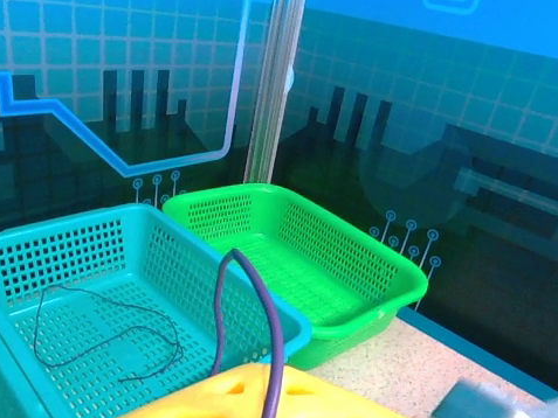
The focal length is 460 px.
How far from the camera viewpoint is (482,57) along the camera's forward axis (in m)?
0.614

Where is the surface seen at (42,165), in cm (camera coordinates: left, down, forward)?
(29.8, -5.5, 56.0)

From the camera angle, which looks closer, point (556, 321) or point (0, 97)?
point (0, 97)

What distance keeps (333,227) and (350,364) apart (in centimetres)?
24.1

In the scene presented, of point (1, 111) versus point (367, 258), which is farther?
point (367, 258)

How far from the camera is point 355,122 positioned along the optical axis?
0.753m

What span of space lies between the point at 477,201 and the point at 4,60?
62.6 centimetres

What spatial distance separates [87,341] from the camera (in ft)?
1.771

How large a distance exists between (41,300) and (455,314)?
1.988ft

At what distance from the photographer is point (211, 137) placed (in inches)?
30.51

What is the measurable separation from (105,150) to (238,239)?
29.6cm

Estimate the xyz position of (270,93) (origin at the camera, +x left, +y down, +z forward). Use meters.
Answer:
(0.015, -0.203, 0.812)

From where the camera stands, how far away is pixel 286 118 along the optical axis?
2.750ft

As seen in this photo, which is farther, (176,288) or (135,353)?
(176,288)

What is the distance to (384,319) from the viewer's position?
61.3 centimetres

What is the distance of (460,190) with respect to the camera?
2.202 ft

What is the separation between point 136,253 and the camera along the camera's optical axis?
664 millimetres

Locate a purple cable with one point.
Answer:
(275, 376)
